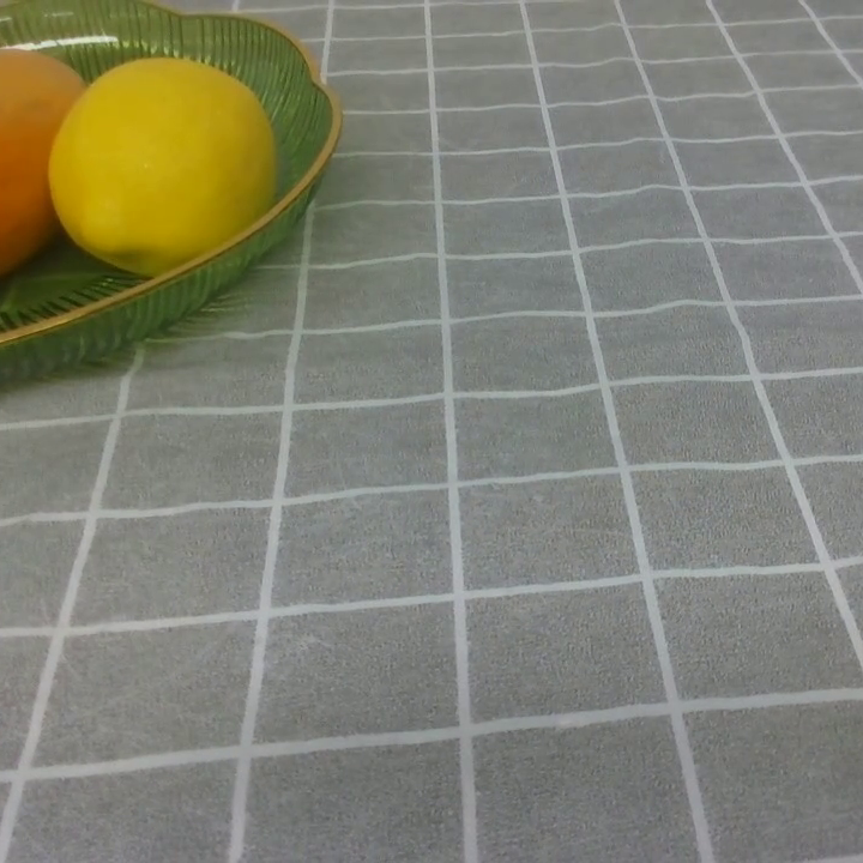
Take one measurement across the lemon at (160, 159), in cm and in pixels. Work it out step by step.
Real span ~ 7.6 cm
Endpoints: (58, 214), (261, 106)
Span in the image = sqrt((261 - 58)**2 + (214 - 106)**2) = 230 px
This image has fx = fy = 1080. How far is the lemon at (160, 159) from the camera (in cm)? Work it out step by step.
Depth = focal length * real span / span in the image = 1080 * 7.6 / 230 = 35.7 cm
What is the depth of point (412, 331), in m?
0.354
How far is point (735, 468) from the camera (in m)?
0.308
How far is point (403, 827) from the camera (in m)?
0.228
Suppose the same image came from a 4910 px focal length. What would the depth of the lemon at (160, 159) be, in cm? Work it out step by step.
Depth = focal length * real span / span in the image = 4910 * 7.6 / 230 = 162.2 cm
